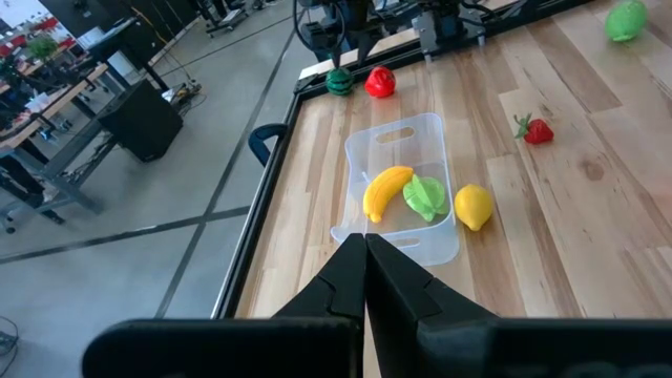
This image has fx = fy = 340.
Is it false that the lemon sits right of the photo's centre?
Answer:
No
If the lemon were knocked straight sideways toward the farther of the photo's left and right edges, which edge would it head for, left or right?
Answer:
Left
